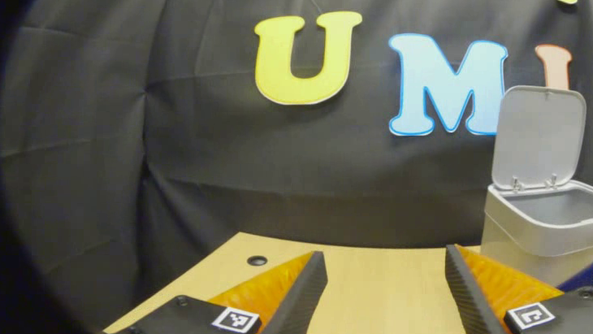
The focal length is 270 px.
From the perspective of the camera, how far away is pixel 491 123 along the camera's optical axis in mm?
592

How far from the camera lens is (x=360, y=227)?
30.03 inches

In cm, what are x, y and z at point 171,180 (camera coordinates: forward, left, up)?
(93.8, 49.6, -6.8)

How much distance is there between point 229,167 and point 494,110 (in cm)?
86.4

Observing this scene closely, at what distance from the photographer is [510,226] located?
0.273 metres

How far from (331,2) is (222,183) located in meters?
0.757

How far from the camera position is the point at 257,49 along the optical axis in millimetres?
760

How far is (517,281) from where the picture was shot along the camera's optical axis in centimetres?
7.4

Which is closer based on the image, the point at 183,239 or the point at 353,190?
the point at 353,190

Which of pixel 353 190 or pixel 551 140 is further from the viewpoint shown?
pixel 353 190

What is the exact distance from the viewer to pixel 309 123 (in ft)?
2.449

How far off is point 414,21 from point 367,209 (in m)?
0.675

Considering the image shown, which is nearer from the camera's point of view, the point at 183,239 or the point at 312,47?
the point at 312,47

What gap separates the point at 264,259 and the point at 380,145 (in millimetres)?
514

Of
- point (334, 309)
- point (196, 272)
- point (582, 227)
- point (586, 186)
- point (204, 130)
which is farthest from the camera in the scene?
point (204, 130)

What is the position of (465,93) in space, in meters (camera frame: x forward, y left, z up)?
(0.606, -0.481, 0.240)

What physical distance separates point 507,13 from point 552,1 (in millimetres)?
335

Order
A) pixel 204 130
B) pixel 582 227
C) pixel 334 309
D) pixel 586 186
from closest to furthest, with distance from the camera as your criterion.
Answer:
pixel 582 227 < pixel 586 186 < pixel 334 309 < pixel 204 130

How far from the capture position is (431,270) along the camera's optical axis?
1.888 feet

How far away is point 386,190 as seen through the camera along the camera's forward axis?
0.715m

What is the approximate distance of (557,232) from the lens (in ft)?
0.607

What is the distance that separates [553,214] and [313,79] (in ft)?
2.412

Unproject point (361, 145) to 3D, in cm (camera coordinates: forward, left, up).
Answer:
(71.5, -18.4, 7.0)
